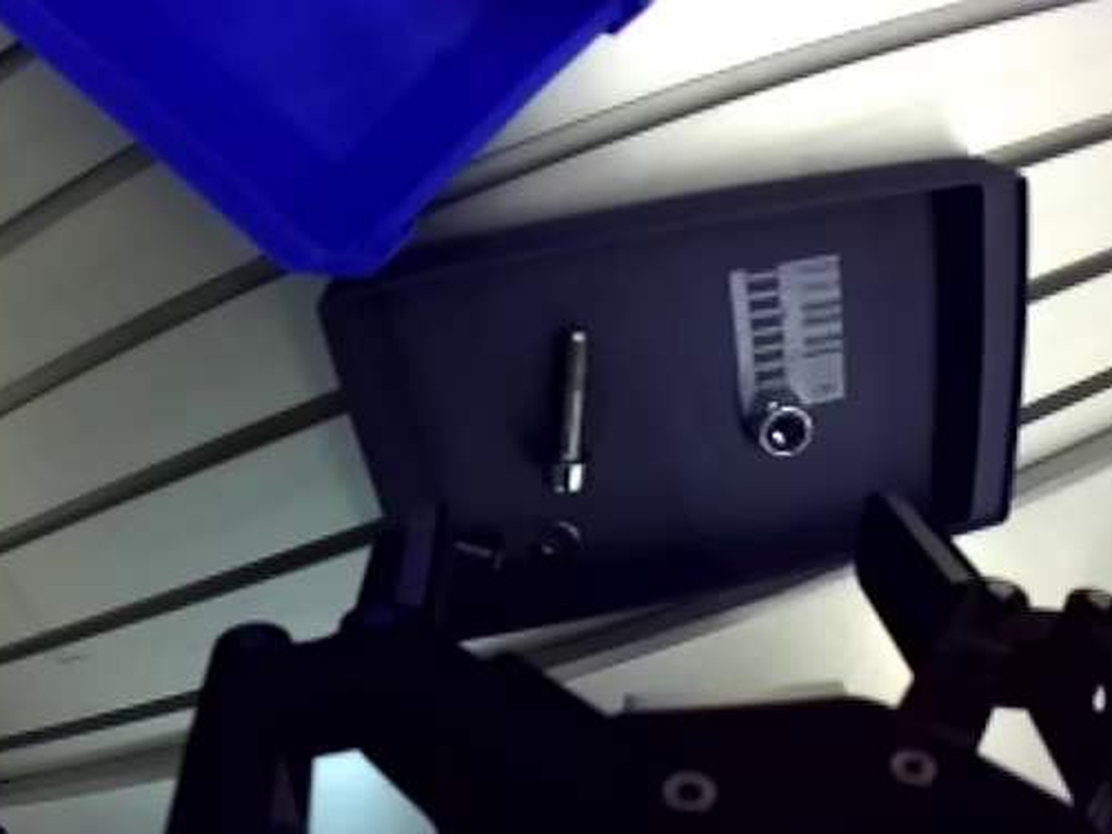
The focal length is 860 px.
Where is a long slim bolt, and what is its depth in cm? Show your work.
Location: (569, 466)
Edges: (568, 493), (572, 331)
Size in pixels = √((572 − 568)² + (493 − 331)²) = 162 px
Physical size ≈ 5.1 cm
Depth = focal length × physical size / size in pixels = 860 × 5.1 / 162 = 27.1 cm
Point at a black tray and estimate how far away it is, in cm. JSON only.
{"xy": [700, 513], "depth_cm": 28.7}
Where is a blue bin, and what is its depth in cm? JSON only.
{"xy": [316, 105], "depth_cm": 22.8}
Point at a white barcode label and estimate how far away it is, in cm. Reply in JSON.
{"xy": [786, 296], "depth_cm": 25.1}
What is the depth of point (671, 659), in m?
0.313
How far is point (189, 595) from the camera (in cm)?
31.5
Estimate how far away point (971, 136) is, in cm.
23.3
